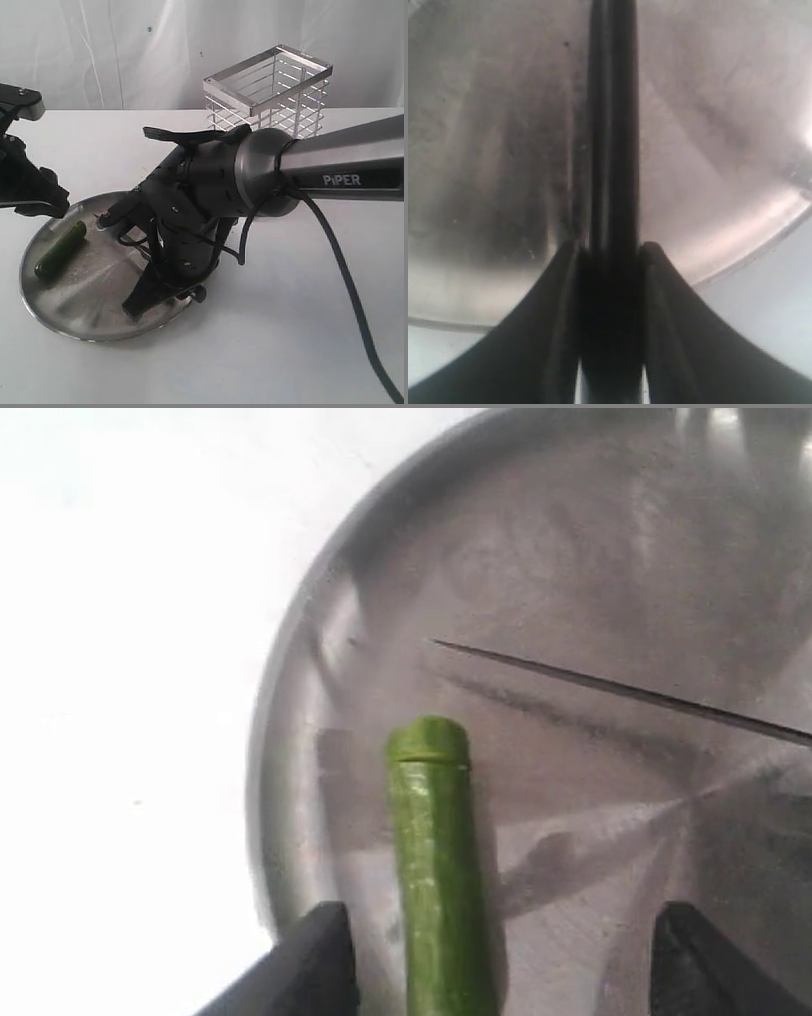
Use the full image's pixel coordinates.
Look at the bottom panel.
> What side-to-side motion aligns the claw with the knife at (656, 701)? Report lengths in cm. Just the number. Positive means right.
5.0
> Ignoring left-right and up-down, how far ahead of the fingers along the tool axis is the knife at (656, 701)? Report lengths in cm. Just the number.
13.9
